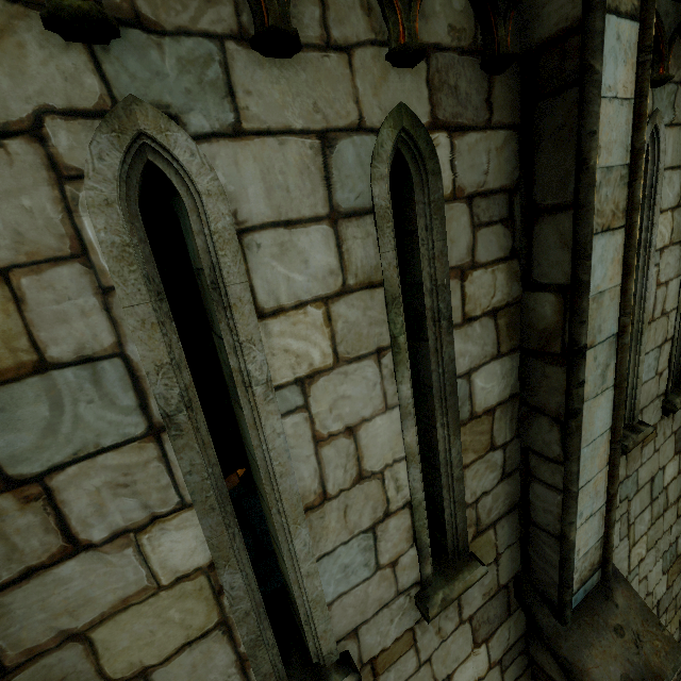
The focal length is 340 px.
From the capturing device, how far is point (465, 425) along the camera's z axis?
193 cm

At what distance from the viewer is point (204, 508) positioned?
1271mm

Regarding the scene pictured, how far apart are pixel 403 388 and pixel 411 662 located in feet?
5.92

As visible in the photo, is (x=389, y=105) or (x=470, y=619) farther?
(x=470, y=619)

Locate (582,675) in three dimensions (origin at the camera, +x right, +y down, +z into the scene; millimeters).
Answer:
(1593, 2202, 2240)

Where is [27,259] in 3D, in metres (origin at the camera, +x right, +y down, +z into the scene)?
(-0.85, -0.22, 0.92)

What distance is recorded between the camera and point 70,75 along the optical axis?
890 mm

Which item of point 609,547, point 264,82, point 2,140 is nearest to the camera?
point 2,140

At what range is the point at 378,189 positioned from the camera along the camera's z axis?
139 centimetres

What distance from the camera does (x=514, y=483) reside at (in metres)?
2.31

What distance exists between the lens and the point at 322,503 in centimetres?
155

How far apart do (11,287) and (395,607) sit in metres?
2.29

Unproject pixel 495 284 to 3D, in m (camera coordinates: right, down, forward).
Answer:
(0.84, -0.30, 1.85)

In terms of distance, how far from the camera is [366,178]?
4.46 ft

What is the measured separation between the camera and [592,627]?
2416 millimetres

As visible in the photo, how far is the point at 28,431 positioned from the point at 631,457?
14.4 ft

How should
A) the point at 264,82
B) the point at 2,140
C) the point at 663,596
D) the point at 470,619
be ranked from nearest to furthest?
the point at 2,140 < the point at 264,82 < the point at 470,619 < the point at 663,596

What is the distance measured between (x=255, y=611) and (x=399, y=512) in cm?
80

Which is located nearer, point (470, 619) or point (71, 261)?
point (71, 261)

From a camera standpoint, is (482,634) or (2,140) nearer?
(2,140)

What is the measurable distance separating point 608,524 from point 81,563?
3133 millimetres

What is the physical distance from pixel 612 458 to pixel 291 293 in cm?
244

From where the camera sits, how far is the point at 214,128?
1071mm
